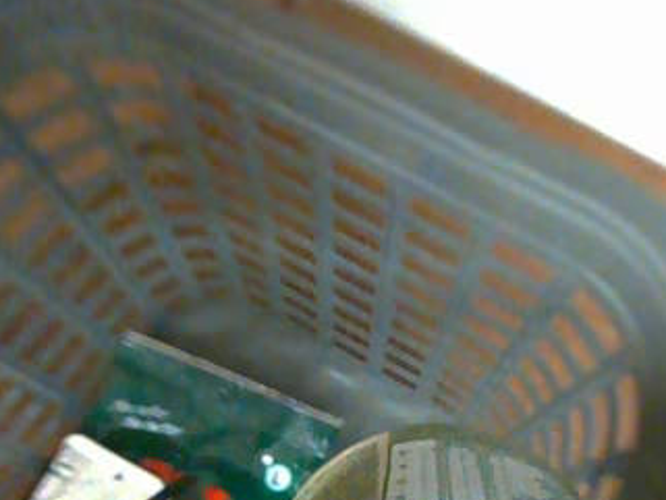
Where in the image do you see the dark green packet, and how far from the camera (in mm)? <208, 428>, 417 mm
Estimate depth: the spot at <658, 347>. About 193 mm.
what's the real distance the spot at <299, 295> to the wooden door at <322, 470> No wooden door in view, so I can't say.
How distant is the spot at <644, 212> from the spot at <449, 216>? About 74 mm.
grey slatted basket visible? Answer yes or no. Yes.
